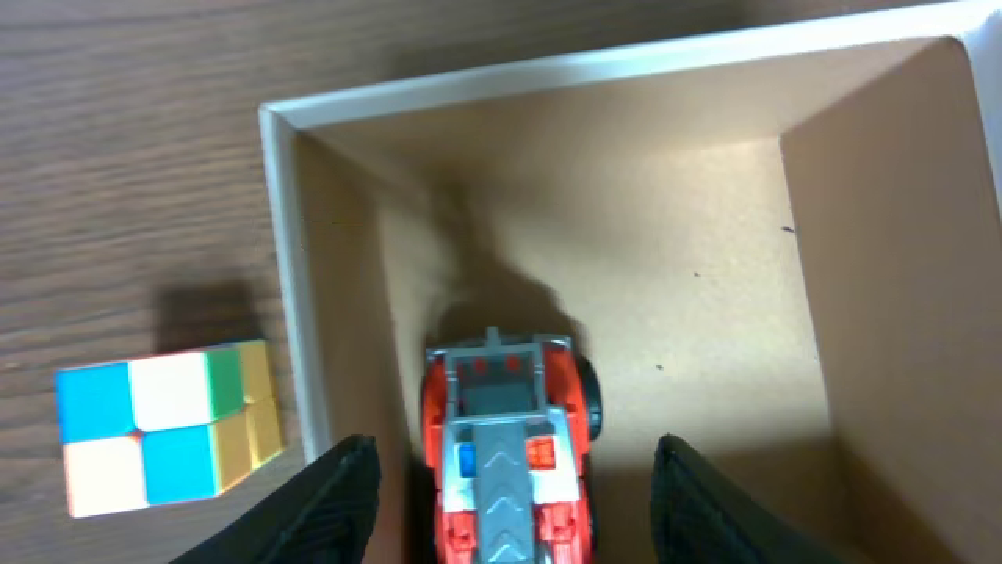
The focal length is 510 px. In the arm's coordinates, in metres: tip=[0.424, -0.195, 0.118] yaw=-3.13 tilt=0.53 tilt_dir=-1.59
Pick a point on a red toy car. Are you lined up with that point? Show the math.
Red toy car: pixel (512, 400)
Going straight down, the gripper lands at: (497, 407)
Error right in the picture ≈ 0.005 m
Error up in the picture ≈ 0.002 m
Picture right, in the arm's axes = (cos(yaw), sin(yaw)) = (cos(-3.13), sin(-3.13)) = (-1.000, -0.012)
Picture up, in the arm's axes = (-sin(yaw), cos(yaw)) = (0.012, -1.000)
Move = error right × picture right + error up × picture up = 0.005 × (-1.000, -0.012) + 0.002 × (0.012, -1.000) = (-0.005, -0.002) m
New position = tip + move = (0.424, -0.195) + (-0.005, -0.002) = (0.419, -0.197) m
Distance to move = √((-0.005)² + (-0.002)²) = 0.005 m
Lined up (within 0.02 m)? 0.005 < 0.02, so yes
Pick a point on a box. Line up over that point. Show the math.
Box: pixel (705, 202)
Going straight down, the gripper lands at: (497, 407)
Error right in the picture ≈ 0.090 m
Error up in the picture ≈ 0.079 m
Picture right, in the arm's axes = (cos(yaw), sin(yaw)) = (cos(-3.13), sin(-3.13)) = (-1.000, -0.012)
Picture up, in the arm's axes = (-sin(yaw), cos(yaw)) = (0.012, -1.000)
Move = error right × picture right + error up × picture up = 0.090 × (-1.000, -0.012) + 0.079 × (0.012, -1.000) = (-0.089, -0.080) m
New position = tip + move = (0.424, -0.195) + (-0.089, -0.080) = (0.335, -0.275) m
Distance to move = √((-0.089)² + (-0.080)²) = 0.120 m
Lined up before the move (within 0.02 m)? 0.120 ≥ 0.02, so no
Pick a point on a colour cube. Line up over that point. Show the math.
Colour cube: pixel (168, 417)
Going straight down, the gripper lands at: (497, 407)
Error right in the picture ≈ -0.110 m
Error up in the picture ≈ -0.008 m
Picture right, in the arm's axes = (cos(yaw), sin(yaw)) = (cos(-3.13), sin(-3.13)) = (-1.000, -0.012)
Picture up, in the arm's axes = (-sin(yaw), cos(yaw)) = (0.012, -1.000)
Move = error right × picture right + error up × picture up = -0.110 × (-1.000, -0.012) + (-0.008) × (0.012, -1.000) = (0.110, 0.009) m
New position = tip + move = (0.424, -0.195) + (0.110, 0.009) = (0.534, -0.186) m
Distance to move = √(0.110² + 0.009²) = 0.110 m
Lined up before the move (within 0.02 m)? 0.110 ≥ 0.02, so no
